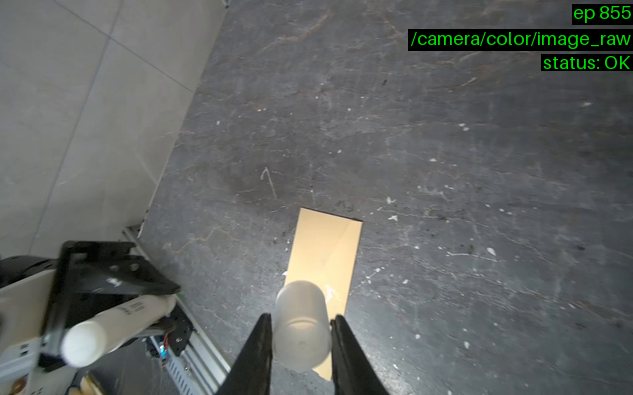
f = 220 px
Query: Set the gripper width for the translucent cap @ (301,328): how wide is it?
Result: around 0.023 m
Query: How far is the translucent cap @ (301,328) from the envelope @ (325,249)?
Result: around 0.272 m
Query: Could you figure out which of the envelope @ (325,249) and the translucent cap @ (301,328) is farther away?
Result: the envelope
